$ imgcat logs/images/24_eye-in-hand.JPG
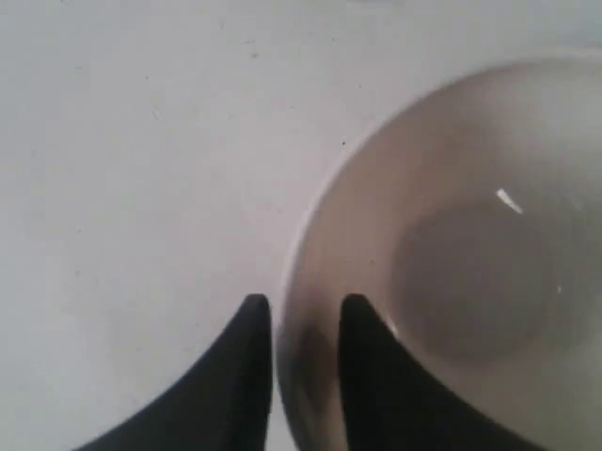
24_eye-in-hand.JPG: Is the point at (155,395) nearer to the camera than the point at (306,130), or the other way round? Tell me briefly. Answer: The point at (155,395), it seems.
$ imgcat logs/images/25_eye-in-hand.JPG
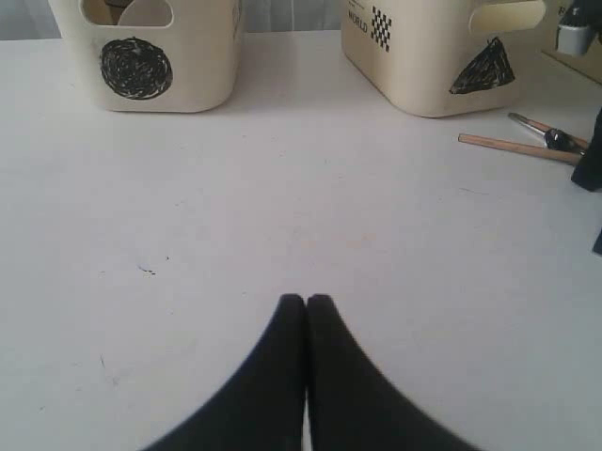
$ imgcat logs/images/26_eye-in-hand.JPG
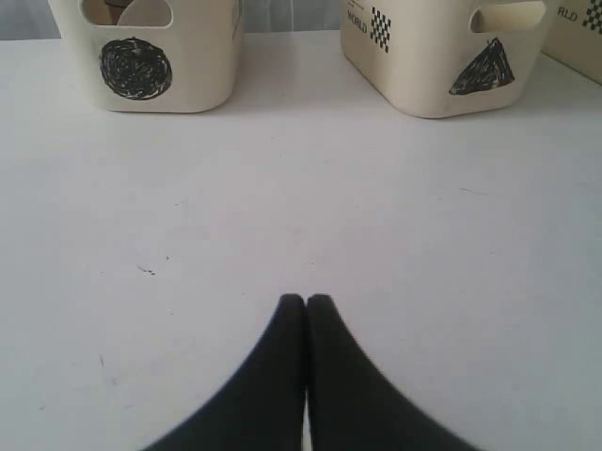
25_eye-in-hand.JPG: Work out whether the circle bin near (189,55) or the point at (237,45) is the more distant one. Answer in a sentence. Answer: The point at (237,45) sits farther back.
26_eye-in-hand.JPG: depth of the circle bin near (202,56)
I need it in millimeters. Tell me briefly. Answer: Depth: 441 millimetres.
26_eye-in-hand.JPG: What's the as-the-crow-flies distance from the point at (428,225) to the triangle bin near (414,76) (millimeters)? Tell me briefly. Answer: Looks like 175 millimetres.
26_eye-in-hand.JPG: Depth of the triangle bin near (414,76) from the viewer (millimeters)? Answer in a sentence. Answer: It's about 455 millimetres away.
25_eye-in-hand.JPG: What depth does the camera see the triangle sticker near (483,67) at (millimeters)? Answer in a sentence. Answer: I'd estimate 450 millimetres.
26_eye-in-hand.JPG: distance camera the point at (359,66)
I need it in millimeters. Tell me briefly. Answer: Roughly 555 millimetres from the viewpoint.
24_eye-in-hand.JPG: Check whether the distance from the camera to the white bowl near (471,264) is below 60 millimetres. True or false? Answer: false
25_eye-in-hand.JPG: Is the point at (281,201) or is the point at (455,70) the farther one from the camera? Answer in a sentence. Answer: It's the point at (455,70).
